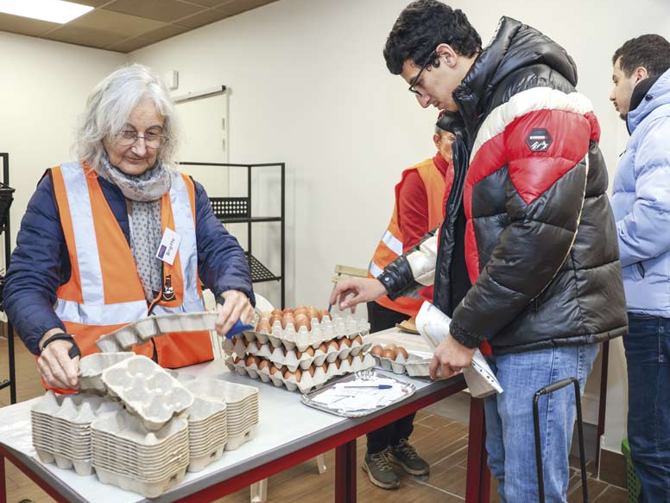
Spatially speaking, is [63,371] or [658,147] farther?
[658,147]

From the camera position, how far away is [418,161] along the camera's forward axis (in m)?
3.51

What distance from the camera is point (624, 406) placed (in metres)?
2.72

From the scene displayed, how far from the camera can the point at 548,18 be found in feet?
9.63

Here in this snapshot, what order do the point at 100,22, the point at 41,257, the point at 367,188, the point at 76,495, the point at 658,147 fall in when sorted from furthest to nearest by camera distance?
the point at 100,22
the point at 367,188
the point at 658,147
the point at 41,257
the point at 76,495

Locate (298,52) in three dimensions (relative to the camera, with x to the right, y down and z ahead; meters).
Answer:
(-0.27, -1.48, 4.32)

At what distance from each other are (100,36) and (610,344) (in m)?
5.19

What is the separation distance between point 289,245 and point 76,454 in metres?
3.58

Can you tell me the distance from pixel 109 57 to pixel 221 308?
220 inches

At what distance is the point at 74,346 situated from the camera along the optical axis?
1.32 metres

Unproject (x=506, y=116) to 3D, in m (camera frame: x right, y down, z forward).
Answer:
(0.38, -0.30, 1.28)

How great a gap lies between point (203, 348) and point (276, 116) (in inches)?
125

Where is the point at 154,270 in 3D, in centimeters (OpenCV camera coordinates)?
(-50, 5, 162)

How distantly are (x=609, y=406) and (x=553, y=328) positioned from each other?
5.82 feet

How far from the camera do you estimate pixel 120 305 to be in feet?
4.97

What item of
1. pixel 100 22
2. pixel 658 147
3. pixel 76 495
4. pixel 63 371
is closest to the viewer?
pixel 76 495

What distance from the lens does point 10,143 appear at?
220 inches

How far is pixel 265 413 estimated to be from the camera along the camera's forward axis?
1.33 meters

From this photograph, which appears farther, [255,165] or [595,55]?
[255,165]

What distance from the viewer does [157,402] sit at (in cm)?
100

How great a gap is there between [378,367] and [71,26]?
4.92 metres

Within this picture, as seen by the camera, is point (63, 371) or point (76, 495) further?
point (63, 371)

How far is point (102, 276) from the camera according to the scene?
151cm
